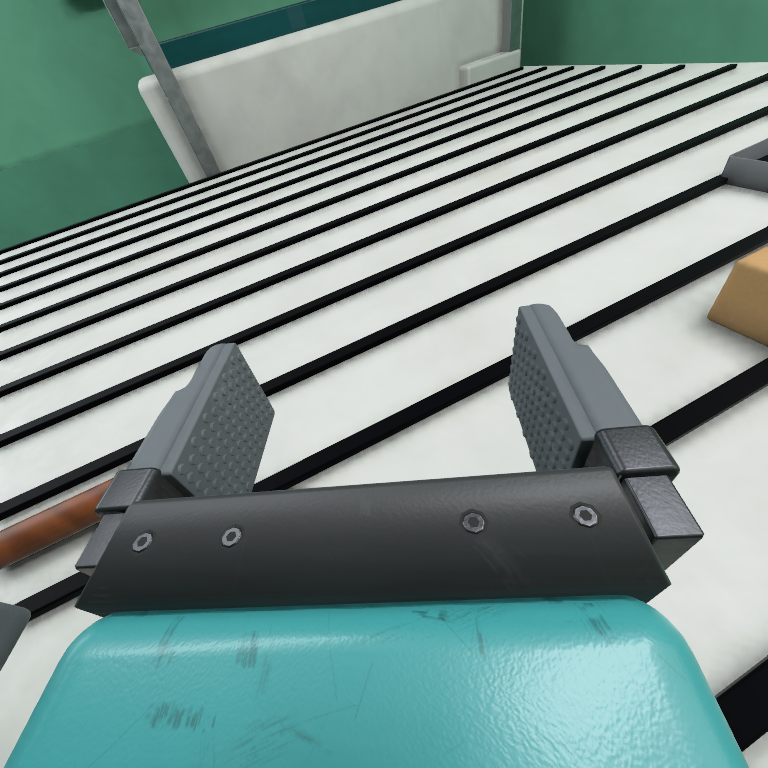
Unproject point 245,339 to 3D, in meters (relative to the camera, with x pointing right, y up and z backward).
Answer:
(-0.266, 0.085, -0.684)

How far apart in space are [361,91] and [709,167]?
6.570 feet

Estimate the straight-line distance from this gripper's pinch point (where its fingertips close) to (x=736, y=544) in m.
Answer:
0.392

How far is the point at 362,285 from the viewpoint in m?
0.720

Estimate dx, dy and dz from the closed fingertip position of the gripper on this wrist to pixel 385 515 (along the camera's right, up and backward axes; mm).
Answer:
(2, -30, 68)

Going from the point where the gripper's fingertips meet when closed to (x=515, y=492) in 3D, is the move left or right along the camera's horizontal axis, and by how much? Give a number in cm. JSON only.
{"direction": "right", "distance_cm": 2.5}

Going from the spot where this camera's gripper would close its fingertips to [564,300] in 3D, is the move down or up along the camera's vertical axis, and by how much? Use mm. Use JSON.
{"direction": "up", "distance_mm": 130}

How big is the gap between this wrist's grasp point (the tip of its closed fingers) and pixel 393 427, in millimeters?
336

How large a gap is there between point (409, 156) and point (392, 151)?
0.132 meters

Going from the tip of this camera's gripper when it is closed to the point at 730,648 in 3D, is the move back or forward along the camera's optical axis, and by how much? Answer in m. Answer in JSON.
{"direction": "forward", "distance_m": 0.140}

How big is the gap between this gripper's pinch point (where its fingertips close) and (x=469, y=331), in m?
0.476

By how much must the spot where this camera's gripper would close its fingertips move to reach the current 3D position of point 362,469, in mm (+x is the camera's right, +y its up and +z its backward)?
(-25, -113, -313)

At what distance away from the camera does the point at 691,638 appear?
28.0 cm

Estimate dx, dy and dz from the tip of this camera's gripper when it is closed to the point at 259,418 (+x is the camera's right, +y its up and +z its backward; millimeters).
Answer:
(-46, -20, -4)

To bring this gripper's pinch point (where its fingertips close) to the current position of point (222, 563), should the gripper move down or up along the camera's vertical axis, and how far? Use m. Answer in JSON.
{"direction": "down", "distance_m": 0.038}

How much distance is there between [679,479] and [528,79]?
2.166 m

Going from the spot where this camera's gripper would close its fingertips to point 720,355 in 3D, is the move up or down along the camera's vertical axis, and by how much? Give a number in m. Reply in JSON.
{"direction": "up", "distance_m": 0.030}

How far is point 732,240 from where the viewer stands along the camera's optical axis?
600mm

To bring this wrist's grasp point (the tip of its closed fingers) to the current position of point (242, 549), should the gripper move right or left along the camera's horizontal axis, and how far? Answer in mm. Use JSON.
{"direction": "left", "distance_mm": 23}

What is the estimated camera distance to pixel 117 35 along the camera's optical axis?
8.163 ft
